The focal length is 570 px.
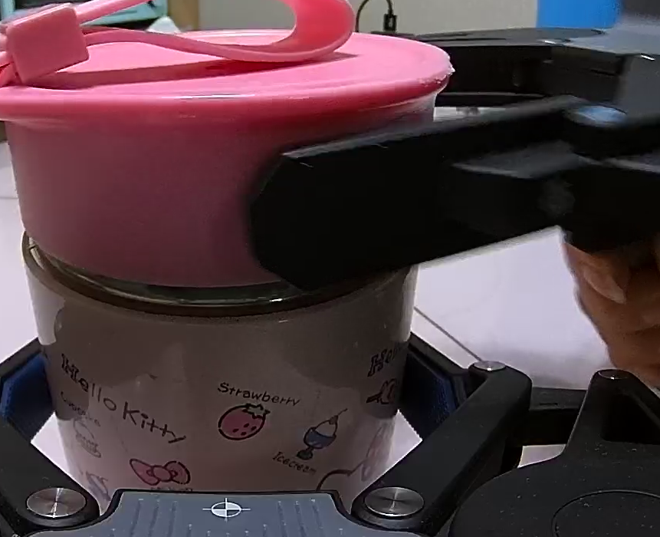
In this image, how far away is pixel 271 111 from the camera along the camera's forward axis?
7.0 cm

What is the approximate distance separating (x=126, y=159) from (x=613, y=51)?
11.9 centimetres

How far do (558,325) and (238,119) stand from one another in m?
0.254

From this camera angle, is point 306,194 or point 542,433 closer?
point 306,194

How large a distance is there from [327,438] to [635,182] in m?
0.066

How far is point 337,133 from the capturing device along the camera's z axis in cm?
8.0

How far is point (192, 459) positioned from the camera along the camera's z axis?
0.093 metres

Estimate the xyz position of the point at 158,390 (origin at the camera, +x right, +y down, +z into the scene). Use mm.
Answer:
(-26, 20, 87)

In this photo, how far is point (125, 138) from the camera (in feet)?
0.226

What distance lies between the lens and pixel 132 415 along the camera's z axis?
0.296 feet

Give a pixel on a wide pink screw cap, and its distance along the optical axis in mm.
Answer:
(193, 167), 71 mm

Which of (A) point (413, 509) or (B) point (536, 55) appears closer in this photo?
(A) point (413, 509)

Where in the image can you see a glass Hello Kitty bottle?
(224, 382)

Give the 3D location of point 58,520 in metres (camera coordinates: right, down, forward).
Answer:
(-0.031, 0.032, 0.060)

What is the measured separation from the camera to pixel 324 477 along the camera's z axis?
10.5cm

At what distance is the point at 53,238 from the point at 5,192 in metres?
0.407

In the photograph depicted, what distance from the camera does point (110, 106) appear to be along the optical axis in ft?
0.218

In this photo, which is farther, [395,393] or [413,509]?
[395,393]

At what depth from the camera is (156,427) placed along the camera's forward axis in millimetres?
90
